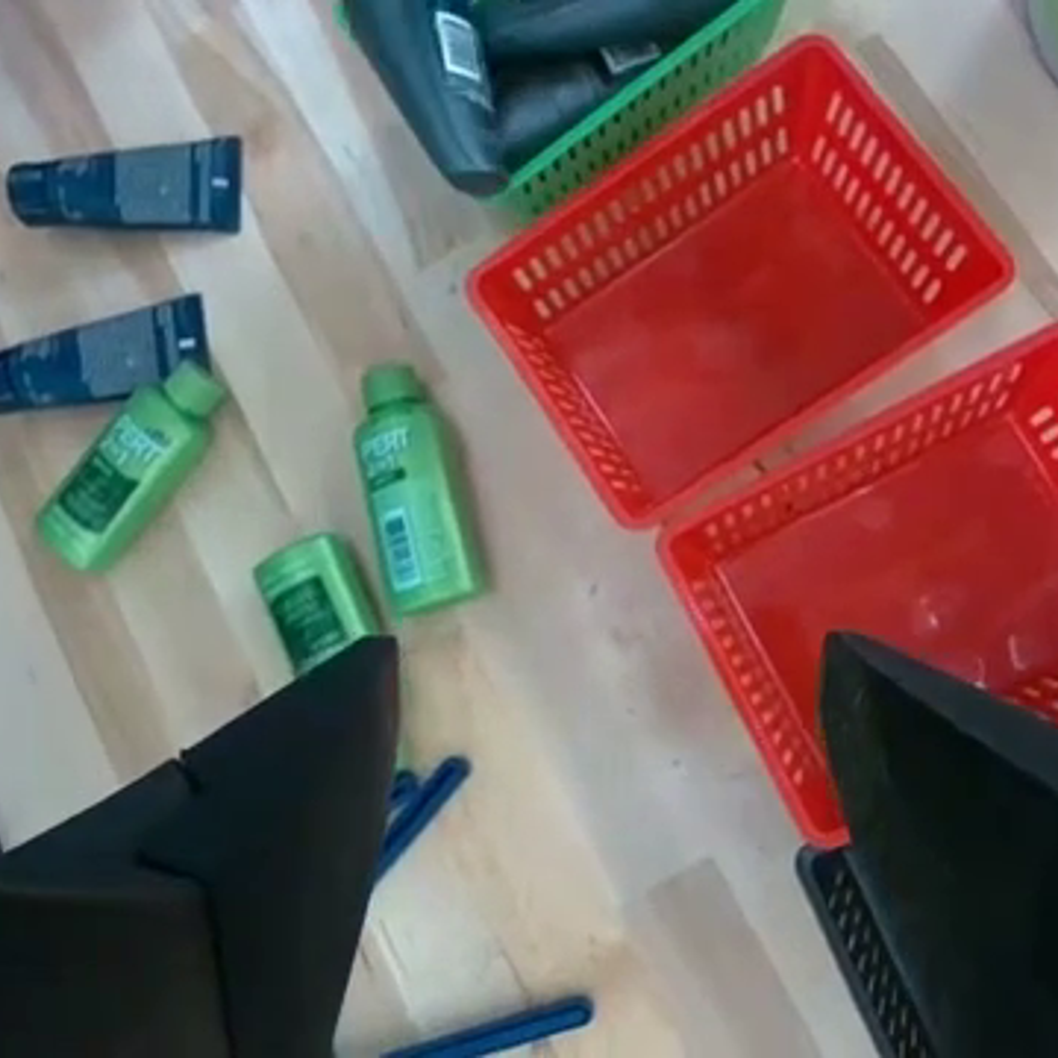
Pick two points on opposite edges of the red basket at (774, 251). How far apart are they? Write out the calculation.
True size: about 11.7 cm
Opposite edges: (643, 145), (825, 405)
Size in pixels = sqrt((825 - 643)^2 + (405 - 145)^2) = 317 px
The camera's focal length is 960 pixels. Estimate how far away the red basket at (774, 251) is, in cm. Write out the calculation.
Depth = focal length * true size / size in pixels = 960 * 11.7 / 317 = 35.4 cm
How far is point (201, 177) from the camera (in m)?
0.429
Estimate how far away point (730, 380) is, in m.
0.373
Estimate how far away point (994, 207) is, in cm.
36.3
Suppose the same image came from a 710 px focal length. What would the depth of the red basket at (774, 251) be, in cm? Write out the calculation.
Depth = focal length * true size / size in pixels = 710 * 11.7 / 317 = 26.2 cm
